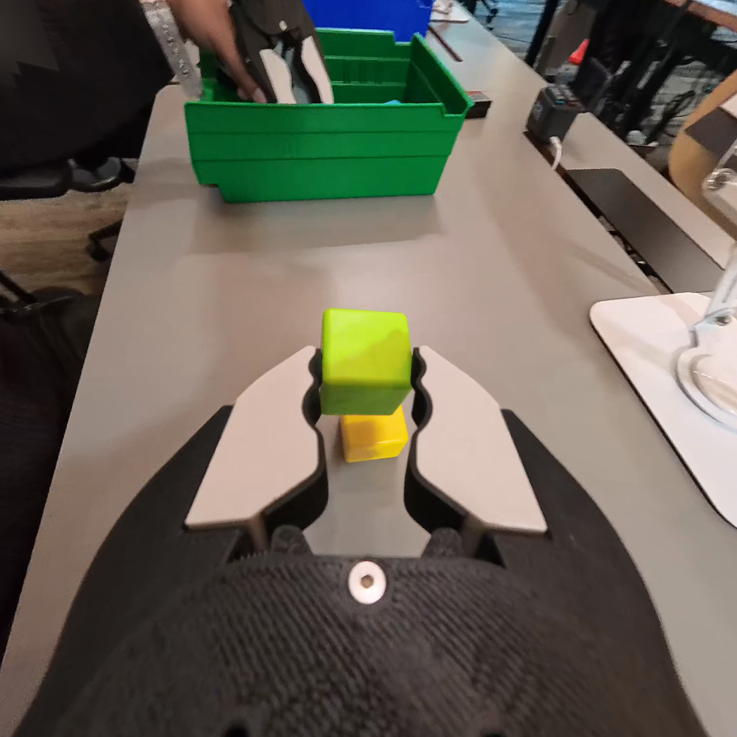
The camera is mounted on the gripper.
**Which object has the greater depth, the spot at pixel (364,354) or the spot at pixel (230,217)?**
the spot at pixel (230,217)

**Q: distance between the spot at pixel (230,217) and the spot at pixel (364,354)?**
approximately 31.7 centimetres

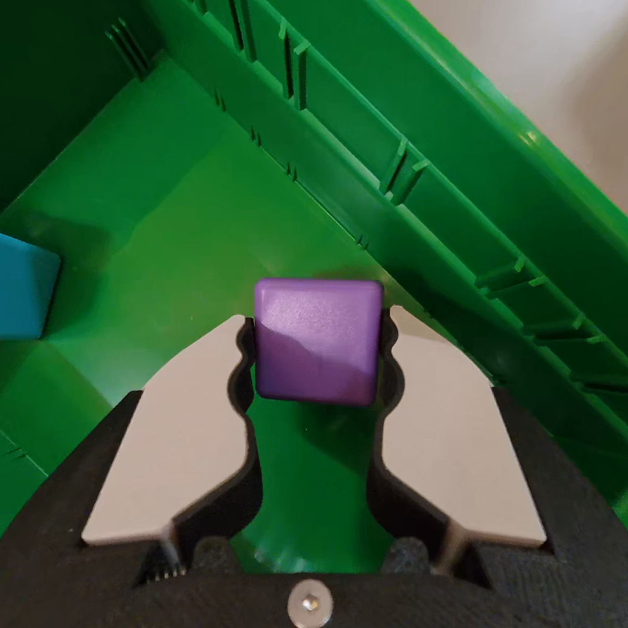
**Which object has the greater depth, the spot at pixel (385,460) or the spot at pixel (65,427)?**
the spot at pixel (65,427)

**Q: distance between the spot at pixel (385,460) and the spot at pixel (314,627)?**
approximately 3.2 centimetres

